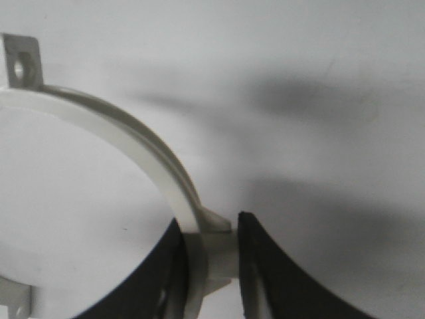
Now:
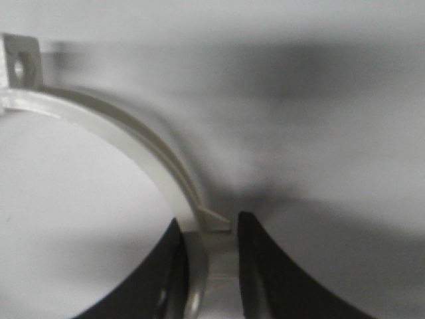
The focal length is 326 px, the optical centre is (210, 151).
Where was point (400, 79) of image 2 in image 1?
[270, 97]
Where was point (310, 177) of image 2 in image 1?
[209, 160]
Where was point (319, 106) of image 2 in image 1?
[216, 111]
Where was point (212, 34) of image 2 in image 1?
[147, 58]
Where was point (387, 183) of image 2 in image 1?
[261, 168]
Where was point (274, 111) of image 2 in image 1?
[186, 112]
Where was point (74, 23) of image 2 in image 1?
[55, 44]
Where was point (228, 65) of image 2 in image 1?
[156, 79]
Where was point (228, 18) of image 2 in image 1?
[158, 48]
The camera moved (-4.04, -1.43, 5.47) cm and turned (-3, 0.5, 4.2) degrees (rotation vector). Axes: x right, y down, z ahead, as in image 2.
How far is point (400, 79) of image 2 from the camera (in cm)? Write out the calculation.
Same point in image 1: (270, 97)
Lens distortion: small
Corrected for the turn = (270, 97) rotated by (3, -0.5, -4.2) degrees = (263, 75)
Disparity in x = 263 - 400 = -137 px
Pixels from centre = 263 - 210 = 53 px
Depth = (focal length × move right - pixels from centre × move ahead) / disparity = (326 × (-4.04) - 53 × 5.47) / (-137) = (-1317.04 - 289.91) / (-137) = -1606.95 / (-137) = 11.7 cm
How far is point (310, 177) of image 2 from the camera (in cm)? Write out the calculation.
Same point in image 1: (209, 160)
Lens distortion: small
Corrected for the turn = (209, 160) rotated by (3, -0.5, -4.2) degrees = (206, 143)
Disparity in x = 206 - 310 = -104 px
Pixels from centre = 206 - 210 = -4 px
Depth = (focal length × move right - pixels from centre × move ahead) / disparity = (326 × (-4.04) - (-4) × 5.47) / (-104) = (-1317.04 - (-21.88)) / (-104) = -1295.16 / (-104) = 12.5 cm
